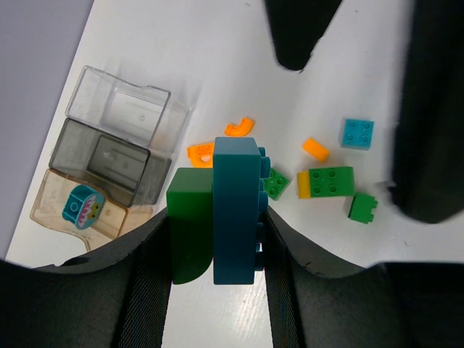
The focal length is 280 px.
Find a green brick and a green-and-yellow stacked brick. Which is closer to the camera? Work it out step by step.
Green brick: pixel (190, 217), depth ≈ 12.1 cm
Green-and-yellow stacked brick: pixel (326, 181), depth ≈ 30.1 cm
Comparison: 12.1 < 30.1
Closer to the camera: green brick
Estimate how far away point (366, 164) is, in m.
0.342
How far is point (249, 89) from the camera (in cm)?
39.9
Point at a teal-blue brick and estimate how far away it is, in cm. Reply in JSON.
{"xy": [235, 210], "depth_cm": 11.9}
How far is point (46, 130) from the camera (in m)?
0.512
